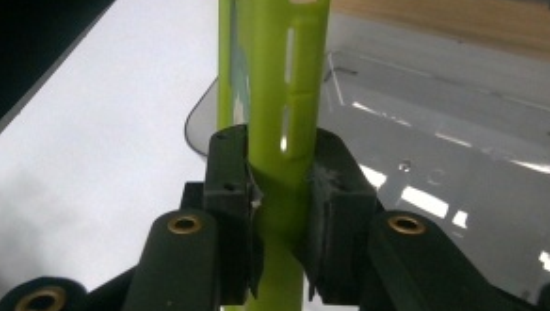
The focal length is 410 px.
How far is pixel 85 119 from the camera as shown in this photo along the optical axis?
1.384ft

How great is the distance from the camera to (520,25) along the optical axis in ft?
1.158

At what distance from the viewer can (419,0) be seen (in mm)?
393

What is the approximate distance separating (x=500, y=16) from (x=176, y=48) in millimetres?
307

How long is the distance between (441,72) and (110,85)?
329 millimetres

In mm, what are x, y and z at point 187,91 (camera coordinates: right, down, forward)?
(-88, -64, 402)

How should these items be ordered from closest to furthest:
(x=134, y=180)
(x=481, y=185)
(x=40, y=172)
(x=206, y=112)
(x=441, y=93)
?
(x=206, y=112), (x=481, y=185), (x=441, y=93), (x=134, y=180), (x=40, y=172)

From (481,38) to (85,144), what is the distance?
1.247ft

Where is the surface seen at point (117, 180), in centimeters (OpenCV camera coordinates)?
(-14.9, 2.3, 37.4)

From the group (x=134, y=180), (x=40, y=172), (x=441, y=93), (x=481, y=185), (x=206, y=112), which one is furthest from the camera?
(x=40, y=172)

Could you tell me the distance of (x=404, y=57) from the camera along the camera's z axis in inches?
14.04

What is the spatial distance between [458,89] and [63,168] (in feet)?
1.213

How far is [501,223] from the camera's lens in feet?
0.926

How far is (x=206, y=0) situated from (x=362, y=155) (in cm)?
26.6

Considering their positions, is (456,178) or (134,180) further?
(134,180)

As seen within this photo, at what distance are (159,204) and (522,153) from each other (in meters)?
0.279

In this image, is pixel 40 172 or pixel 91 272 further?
pixel 40 172

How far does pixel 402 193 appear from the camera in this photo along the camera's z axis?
0.306 m

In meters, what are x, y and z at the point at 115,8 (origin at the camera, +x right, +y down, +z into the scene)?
(-0.204, -0.189, 0.498)

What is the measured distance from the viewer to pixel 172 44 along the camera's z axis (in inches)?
17.29

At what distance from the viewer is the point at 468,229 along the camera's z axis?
285 mm

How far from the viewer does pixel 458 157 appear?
30.8 cm

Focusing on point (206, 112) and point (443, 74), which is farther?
point (443, 74)
